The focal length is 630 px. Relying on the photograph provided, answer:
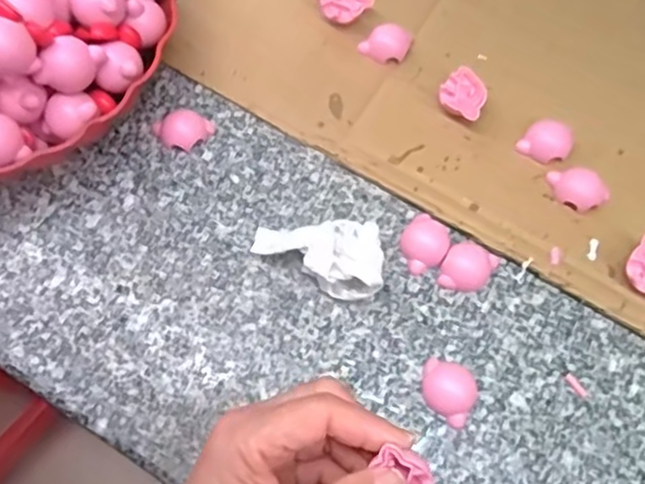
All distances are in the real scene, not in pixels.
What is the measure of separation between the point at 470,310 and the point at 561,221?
7.9 centimetres

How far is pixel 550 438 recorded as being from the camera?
34.9 cm

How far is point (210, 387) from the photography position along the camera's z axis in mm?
347

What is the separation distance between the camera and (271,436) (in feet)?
0.861

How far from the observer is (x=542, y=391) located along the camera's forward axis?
35.7 centimetres

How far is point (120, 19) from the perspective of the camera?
35.2cm

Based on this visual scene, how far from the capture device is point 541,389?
1.173ft

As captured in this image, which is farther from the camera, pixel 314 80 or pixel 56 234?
pixel 314 80

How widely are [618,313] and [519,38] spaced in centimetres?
19.5

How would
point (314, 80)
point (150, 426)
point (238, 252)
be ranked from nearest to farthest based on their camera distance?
point (150, 426) < point (238, 252) < point (314, 80)

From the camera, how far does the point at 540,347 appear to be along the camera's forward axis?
366 millimetres

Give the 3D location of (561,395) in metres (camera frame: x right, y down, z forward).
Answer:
(0.134, 0.086, 0.357)

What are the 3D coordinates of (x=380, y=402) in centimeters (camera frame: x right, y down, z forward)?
(3.2, 8.8, 35.0)

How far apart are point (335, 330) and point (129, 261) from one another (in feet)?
0.416

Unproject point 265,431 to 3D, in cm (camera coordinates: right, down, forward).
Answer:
(-2.4, 7.8, 26.2)

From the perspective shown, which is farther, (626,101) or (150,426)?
(626,101)

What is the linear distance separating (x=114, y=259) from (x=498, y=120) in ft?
0.832

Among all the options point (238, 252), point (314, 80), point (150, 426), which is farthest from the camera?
point (314, 80)

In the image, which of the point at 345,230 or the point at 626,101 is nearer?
the point at 345,230

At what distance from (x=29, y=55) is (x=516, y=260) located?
0.290 m

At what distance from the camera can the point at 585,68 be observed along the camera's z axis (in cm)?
42.6

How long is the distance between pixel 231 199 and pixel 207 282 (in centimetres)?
5.4

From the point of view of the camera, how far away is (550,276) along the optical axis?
0.373m
